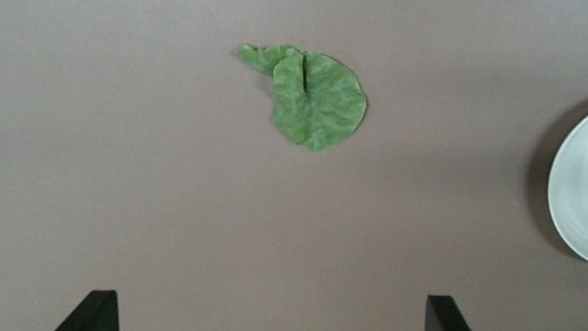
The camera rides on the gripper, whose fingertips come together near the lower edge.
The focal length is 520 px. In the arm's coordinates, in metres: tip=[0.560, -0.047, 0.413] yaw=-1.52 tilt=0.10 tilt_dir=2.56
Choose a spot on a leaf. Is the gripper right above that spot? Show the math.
Leaf: pixel (320, 101)
Where the gripper would land: (318, 118)
Gap right in the picture: about 0.003 m
Gap up in the picture: about 0.019 m
Picture right, in the arm's axes = (cos(yaw), sin(yaw)) = (cos(-1.52), sin(-1.52)) = (0.051, -0.999)
Picture up, in the arm's axes = (-sin(yaw), cos(yaw)) = (0.999, 0.051)
Move = gap right * picture right + gap up * picture up = 0.003 * (0.051, -0.999) + 0.019 * (0.999, 0.051) = (0.019, -0.002) m
Goal = tip + move = (0.560, -0.047) + (0.019, -0.002) = (0.579, -0.049) m
Length of the move = sqrt(0.019^2 + (-0.002)^2) = 0.019 m
Lined up (within 0.02 m)? 0.019 < 0.02, so yes
